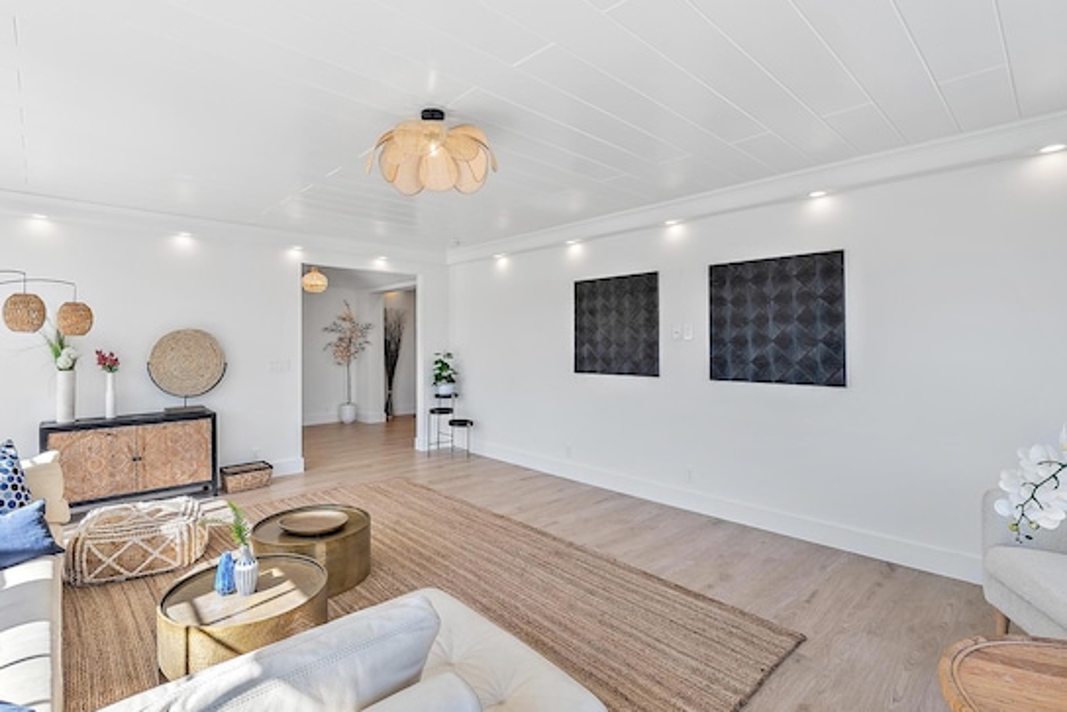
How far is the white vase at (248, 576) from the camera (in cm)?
226.6
